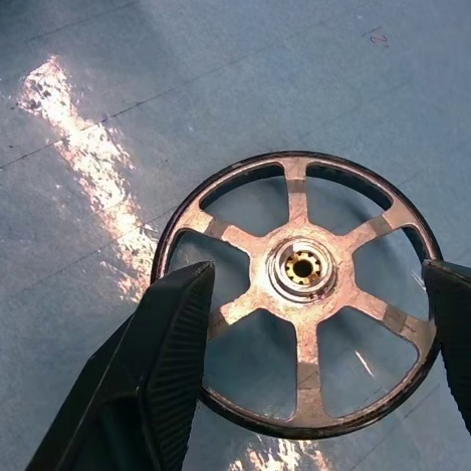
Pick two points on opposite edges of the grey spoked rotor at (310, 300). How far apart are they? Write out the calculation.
Actual size ≈ 7.9 cm
Endpoints: (252, 158), (362, 426)
Size in the image = √((362 - 252)² + (426 - 158)²) = 290 px
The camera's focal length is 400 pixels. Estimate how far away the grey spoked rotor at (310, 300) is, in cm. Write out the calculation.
Depth = focal length · actual size / size in the image = 400 · 7.9 / 290 = 10.9 cm
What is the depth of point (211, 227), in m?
0.114
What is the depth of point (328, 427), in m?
0.094
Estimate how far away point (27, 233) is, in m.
0.118
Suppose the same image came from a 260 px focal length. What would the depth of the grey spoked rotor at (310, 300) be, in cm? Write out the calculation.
Depth = focal length · actual size / size in the image = 260 · 7.9 / 290 = 7.1 cm
